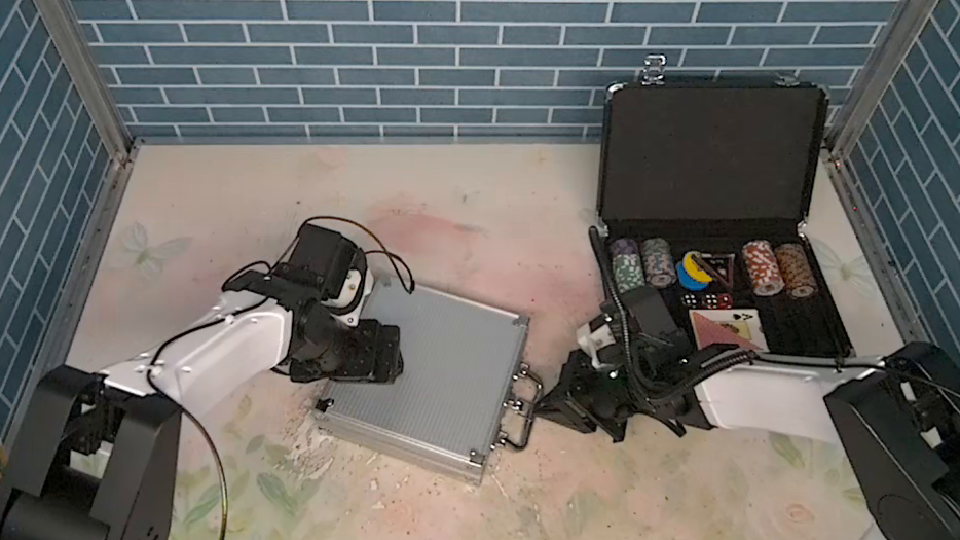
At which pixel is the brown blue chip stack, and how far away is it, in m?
(799, 278), 1.022 m
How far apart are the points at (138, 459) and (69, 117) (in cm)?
83.6
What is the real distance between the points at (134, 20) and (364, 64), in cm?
33.6
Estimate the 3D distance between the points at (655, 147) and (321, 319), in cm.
54.8
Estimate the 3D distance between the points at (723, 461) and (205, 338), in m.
0.643
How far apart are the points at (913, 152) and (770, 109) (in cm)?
24.9
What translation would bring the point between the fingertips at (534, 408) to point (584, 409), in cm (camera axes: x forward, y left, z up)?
-8.9, -4.5, 2.2
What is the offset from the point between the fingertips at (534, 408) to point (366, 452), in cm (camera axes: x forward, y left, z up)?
-2.0, 20.4, -4.6
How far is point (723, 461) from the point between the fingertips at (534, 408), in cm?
23.1
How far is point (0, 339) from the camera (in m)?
0.954
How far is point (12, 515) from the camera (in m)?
0.463
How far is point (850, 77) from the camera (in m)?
1.189
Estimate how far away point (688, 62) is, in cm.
115.3
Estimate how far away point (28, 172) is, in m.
1.015
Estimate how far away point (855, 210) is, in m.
1.216
